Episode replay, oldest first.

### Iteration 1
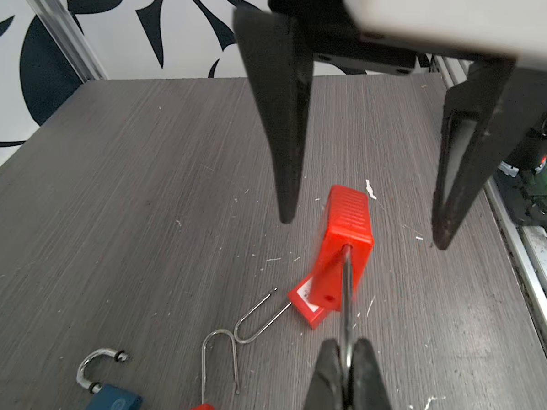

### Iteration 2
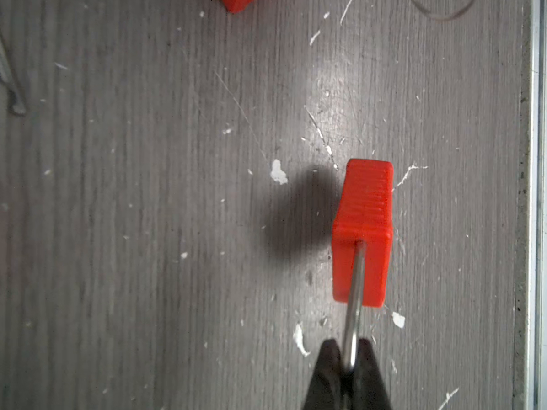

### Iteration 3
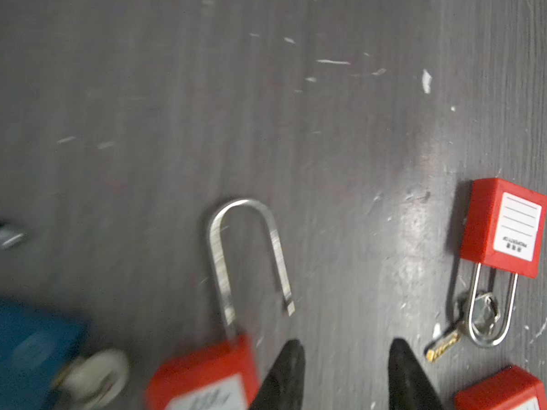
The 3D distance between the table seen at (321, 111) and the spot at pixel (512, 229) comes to 12.0 centimeters.
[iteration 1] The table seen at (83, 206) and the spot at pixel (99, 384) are 23.7 centimeters apart.
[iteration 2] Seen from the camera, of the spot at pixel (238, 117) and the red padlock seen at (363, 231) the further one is the spot at pixel (238, 117).
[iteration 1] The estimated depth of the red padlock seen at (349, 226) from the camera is 12.2 centimeters.
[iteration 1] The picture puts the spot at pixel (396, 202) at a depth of 37.5 centimeters.
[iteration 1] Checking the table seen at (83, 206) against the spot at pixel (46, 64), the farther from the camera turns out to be the spot at pixel (46, 64).
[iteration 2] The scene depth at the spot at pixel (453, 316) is 18.4 centimeters.
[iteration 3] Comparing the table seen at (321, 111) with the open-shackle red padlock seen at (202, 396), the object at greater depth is the table.
